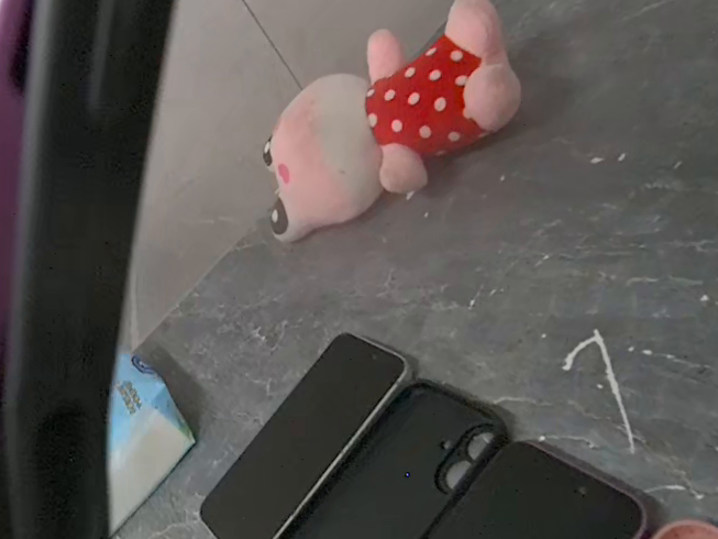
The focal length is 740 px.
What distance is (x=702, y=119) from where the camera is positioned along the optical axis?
1.548 feet

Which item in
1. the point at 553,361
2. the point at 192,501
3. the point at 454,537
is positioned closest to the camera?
the point at 454,537

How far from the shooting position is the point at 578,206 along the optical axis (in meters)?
0.478

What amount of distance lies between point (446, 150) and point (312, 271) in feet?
0.415

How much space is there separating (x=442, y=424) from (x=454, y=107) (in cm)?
21.9

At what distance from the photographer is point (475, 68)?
54.1cm

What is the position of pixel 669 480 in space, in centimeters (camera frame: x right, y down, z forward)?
(11.8, 8.0, 34.3)

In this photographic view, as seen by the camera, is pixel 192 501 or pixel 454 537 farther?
pixel 192 501

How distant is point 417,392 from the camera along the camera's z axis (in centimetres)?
43.6

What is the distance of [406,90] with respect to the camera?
55.3 centimetres

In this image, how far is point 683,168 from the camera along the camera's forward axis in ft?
1.492

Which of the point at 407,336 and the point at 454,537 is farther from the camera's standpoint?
the point at 407,336

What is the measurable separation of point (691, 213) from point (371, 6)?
1.459 feet

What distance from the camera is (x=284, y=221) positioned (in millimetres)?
605

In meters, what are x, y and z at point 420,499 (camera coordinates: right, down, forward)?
(0.025, 0.107, 0.387)

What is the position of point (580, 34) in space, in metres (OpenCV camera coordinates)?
(0.149, -0.159, 0.598)

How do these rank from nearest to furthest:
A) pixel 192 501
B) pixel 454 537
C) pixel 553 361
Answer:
pixel 454 537 < pixel 553 361 < pixel 192 501

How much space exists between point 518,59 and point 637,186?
19.2cm

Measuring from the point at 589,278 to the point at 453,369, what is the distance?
3.23 inches

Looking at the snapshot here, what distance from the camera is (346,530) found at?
395 millimetres

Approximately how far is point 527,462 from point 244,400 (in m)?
0.213

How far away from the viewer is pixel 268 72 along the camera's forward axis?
0.743m
